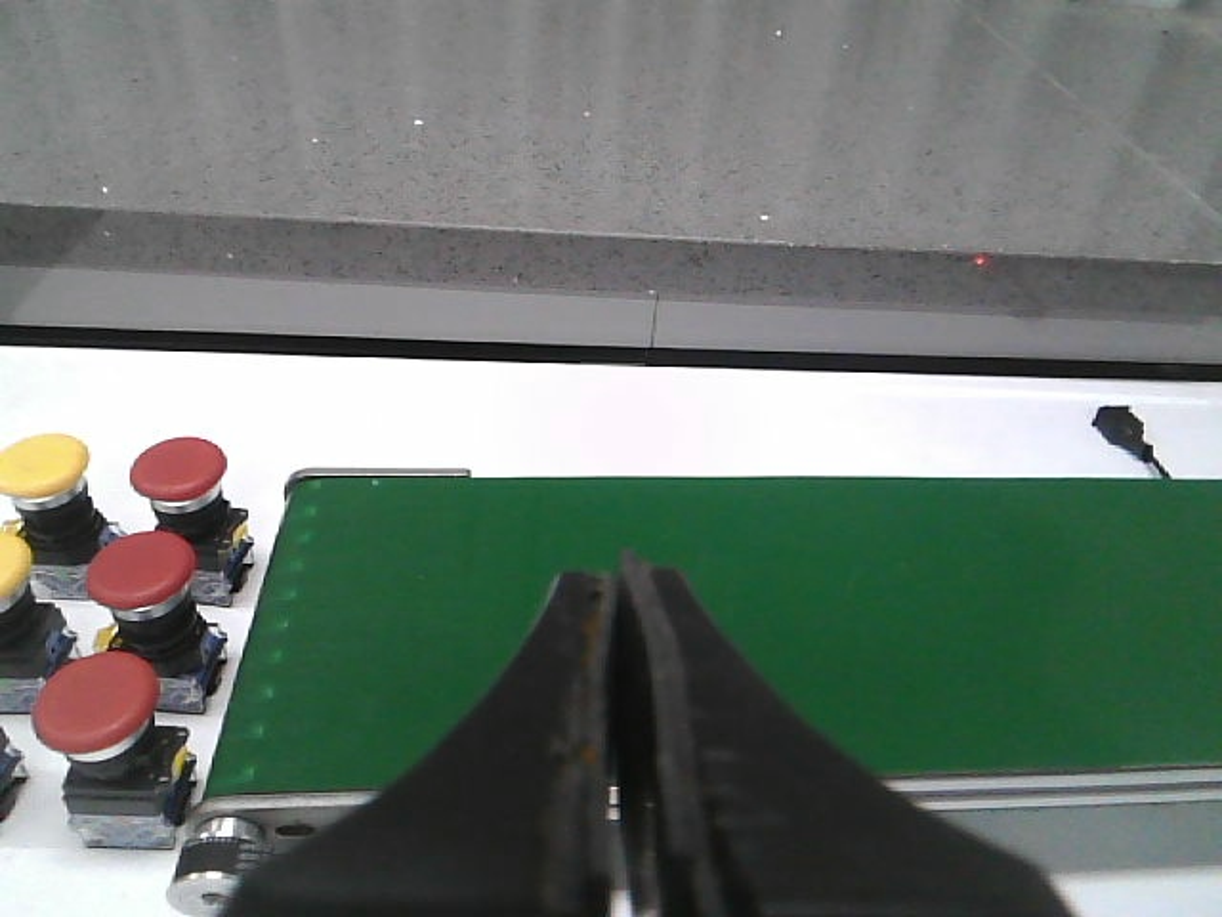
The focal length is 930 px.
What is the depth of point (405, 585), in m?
0.37
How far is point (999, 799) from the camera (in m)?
0.33
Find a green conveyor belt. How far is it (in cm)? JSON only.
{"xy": [957, 625], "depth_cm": 37.1}
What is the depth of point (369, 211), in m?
0.55
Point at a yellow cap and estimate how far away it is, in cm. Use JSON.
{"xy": [41, 467], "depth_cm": 39.7}
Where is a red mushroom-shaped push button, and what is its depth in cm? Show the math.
Pixel: (96, 705)
Endpoints: (51, 680), (145, 727)
Size in pixels = √((145 - 51)² + (727 - 680)²) = 105 px
True size ≈ 3.7 cm
Depth = focal length × true size / size in pixels = 930 × 3.7 / 105 = 32.8 cm
